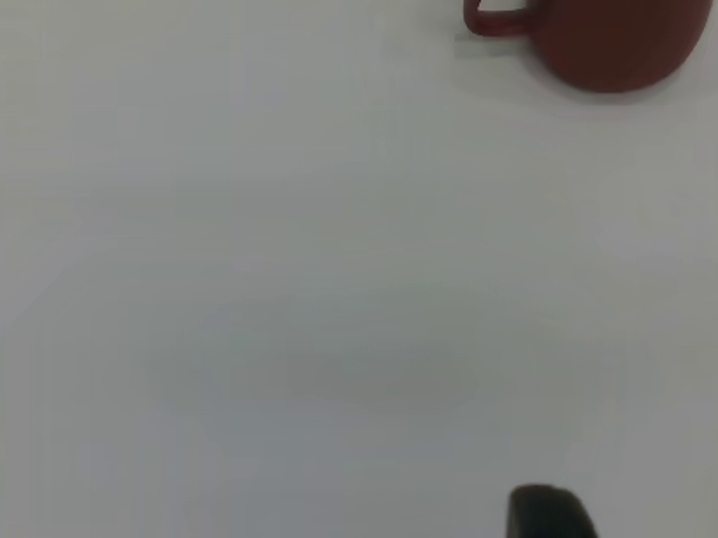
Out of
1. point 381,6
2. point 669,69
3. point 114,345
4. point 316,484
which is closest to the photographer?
point 316,484

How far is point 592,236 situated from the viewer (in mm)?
546

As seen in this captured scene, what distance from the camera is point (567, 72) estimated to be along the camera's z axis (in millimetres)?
580

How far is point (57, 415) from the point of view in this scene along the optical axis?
51.1 centimetres

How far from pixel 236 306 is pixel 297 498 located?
4.08 inches

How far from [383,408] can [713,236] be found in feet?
0.62

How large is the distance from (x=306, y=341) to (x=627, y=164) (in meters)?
0.19

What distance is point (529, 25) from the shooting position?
58.8 cm

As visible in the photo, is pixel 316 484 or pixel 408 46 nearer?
pixel 316 484

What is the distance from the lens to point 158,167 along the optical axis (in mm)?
574

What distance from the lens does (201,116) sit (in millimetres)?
589

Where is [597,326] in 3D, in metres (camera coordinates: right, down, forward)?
(0.116, 0.028, 0.523)

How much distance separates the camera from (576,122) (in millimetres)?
579

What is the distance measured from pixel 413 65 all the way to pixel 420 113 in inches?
1.26

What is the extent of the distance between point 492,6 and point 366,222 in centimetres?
15.7

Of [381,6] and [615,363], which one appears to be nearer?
[615,363]

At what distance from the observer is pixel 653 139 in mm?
572

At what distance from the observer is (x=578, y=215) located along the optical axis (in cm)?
55.2

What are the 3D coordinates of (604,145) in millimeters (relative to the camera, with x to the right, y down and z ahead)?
(129, -65, 572)

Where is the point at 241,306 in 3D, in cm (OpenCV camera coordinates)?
(-5.9, 1.9, 53.5)

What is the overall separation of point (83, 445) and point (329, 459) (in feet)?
0.38

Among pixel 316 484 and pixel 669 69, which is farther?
pixel 669 69

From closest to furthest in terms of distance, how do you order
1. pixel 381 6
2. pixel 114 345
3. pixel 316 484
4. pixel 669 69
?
pixel 316 484 < pixel 114 345 < pixel 669 69 < pixel 381 6
